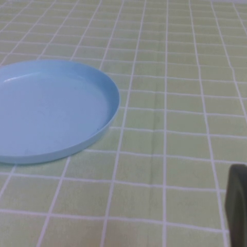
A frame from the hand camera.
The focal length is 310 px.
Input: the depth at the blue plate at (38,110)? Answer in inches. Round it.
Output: 15
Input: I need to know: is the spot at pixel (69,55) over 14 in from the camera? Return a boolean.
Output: true
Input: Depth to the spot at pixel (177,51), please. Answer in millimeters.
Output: 516
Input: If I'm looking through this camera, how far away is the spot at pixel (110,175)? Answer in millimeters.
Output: 303
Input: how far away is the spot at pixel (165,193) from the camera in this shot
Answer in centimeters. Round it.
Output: 29
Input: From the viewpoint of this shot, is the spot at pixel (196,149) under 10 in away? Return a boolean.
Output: false
